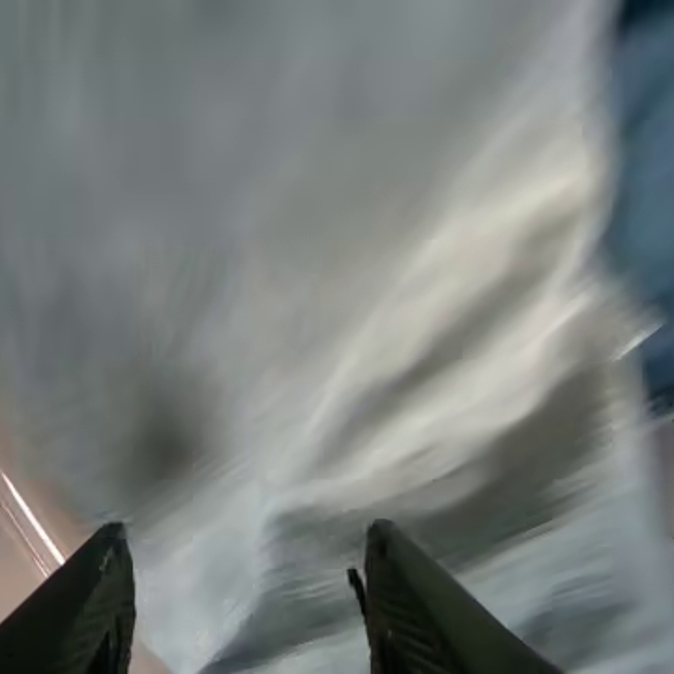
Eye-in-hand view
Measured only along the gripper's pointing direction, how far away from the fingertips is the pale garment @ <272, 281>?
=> approximately 15.3cm
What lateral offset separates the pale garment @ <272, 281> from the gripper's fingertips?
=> right by 0.7cm
